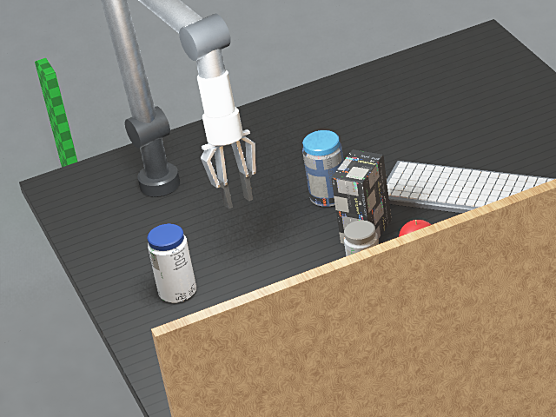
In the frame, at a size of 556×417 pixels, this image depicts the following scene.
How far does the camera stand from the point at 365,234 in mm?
3132

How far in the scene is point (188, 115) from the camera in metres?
5.395

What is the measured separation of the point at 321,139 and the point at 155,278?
431 mm

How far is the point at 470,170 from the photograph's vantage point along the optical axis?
3.413 meters

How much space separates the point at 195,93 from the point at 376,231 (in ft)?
7.516

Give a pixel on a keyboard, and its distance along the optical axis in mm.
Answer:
(453,186), 3379 mm

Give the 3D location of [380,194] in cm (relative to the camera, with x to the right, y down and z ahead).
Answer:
(19.3, -2.7, 327.3)

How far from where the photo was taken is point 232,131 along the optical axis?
3.117 metres

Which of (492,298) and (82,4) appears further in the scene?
(82,4)

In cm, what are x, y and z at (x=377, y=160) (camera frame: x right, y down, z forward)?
(18.6, -9.0, 324.2)

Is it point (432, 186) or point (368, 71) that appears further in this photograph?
point (368, 71)

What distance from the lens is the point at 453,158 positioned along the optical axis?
3.485 m

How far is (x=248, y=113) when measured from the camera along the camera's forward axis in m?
3.728

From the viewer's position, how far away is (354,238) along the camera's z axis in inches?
123.12

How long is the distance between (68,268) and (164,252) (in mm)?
290

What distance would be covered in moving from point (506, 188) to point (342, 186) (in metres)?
0.348

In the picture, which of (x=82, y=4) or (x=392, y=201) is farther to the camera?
(x=82, y=4)

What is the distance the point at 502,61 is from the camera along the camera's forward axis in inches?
147.88
